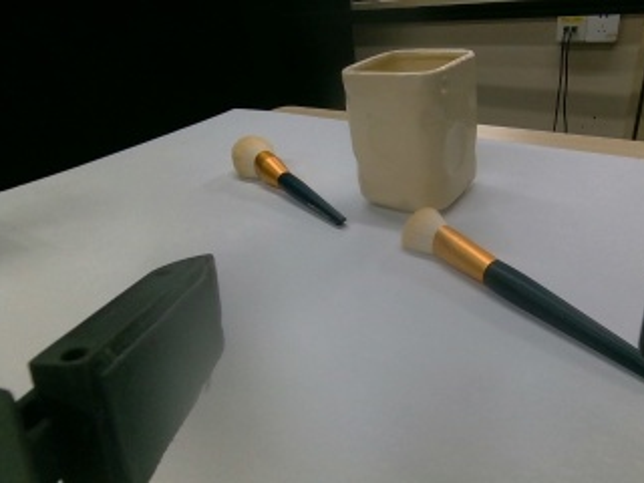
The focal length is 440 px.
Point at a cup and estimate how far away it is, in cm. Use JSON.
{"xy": [409, 85], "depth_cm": 28.4}
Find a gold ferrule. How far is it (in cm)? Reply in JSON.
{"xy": [457, 250], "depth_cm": 27.1}
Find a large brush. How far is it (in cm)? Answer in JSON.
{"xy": [429, 236], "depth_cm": 28.7}
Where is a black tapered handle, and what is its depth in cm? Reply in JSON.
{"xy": [514, 286], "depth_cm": 24.0}
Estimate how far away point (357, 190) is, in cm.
39.7
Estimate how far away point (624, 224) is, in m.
0.302
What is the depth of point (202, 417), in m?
0.205
